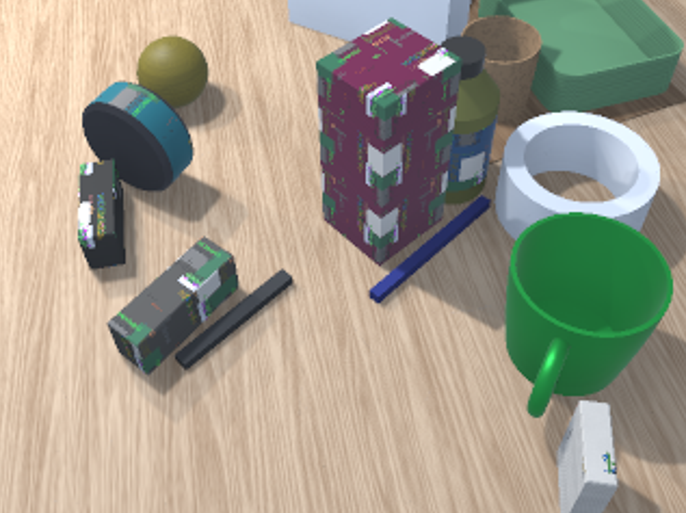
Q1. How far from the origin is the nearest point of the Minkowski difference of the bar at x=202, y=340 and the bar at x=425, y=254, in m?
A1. roughly 0.054 meters

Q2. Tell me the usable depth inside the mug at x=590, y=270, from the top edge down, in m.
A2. roughly 0.076 meters

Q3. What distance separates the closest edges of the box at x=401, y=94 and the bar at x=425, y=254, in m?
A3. roughly 0.009 meters

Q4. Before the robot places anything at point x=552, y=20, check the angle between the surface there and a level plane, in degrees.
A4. roughly 0 degrees

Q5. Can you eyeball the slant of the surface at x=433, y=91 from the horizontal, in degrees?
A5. roughly 89 degrees

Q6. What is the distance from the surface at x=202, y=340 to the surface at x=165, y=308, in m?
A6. roughly 0.036 meters

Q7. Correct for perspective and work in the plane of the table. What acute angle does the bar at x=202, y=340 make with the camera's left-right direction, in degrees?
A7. roughly 46 degrees

